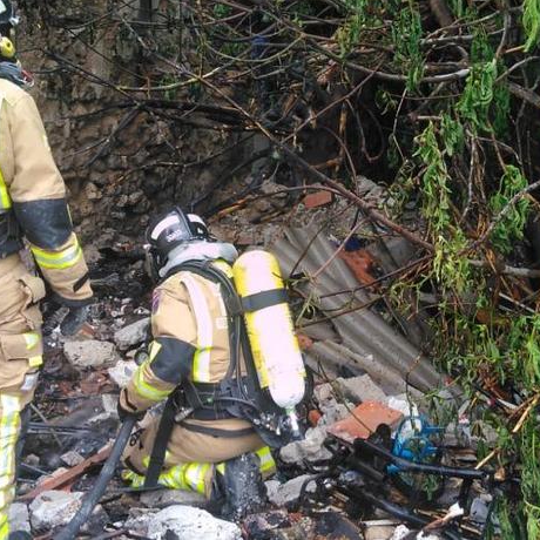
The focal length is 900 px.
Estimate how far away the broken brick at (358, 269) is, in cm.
595.9
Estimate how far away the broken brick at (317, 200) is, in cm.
680.1
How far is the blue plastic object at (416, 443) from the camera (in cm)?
435.9
